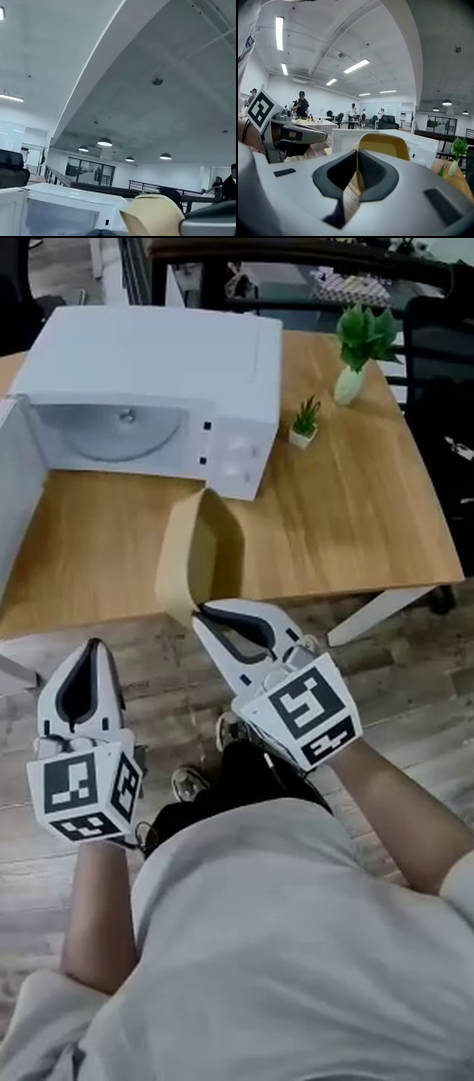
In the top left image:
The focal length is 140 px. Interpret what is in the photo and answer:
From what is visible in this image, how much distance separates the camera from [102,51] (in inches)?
51.15

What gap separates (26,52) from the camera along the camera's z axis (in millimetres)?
3072

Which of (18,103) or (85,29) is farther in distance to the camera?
(18,103)

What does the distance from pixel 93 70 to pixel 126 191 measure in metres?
1.26

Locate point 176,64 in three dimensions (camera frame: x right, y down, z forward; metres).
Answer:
(1.193, -1.130, 2.947)

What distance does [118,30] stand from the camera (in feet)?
3.57

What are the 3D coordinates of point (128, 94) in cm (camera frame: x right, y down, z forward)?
(29.0, -66.0, 410.7)

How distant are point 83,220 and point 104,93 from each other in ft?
12.61

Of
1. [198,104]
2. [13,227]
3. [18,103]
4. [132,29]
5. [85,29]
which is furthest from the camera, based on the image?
[18,103]

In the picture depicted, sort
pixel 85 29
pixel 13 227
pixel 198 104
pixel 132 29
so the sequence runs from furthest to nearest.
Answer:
pixel 198 104
pixel 85 29
pixel 132 29
pixel 13 227

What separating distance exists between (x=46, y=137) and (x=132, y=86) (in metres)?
3.38

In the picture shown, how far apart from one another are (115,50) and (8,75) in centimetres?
426.6

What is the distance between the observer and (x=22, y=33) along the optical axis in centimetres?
255.5

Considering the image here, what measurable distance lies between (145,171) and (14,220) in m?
5.87

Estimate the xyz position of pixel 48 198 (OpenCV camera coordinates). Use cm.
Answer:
(-23.4, 26.5, 39.2)

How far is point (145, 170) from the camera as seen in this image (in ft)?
18.68

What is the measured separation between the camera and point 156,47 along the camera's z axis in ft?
8.82

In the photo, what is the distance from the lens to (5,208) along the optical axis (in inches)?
10.94

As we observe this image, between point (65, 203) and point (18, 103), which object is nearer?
point (65, 203)

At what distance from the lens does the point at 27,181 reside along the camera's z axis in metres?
1.22

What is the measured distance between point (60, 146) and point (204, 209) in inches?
226.76

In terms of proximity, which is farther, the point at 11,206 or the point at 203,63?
the point at 203,63

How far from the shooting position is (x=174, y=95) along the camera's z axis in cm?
382.2
